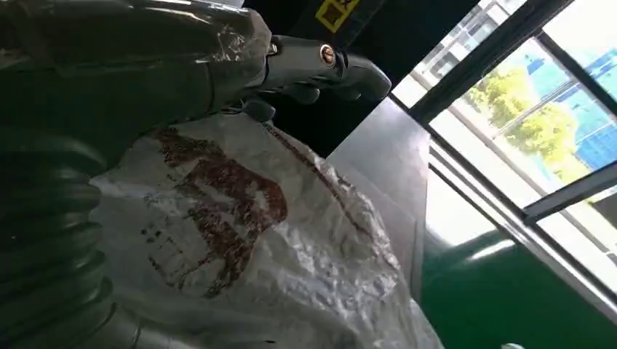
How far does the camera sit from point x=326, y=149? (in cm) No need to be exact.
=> 32 centimetres.
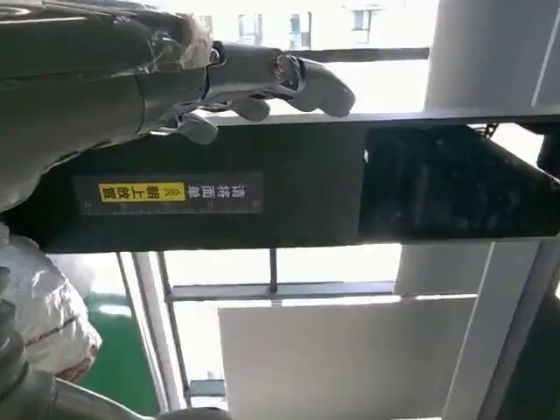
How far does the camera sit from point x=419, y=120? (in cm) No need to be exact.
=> 38 centimetres.
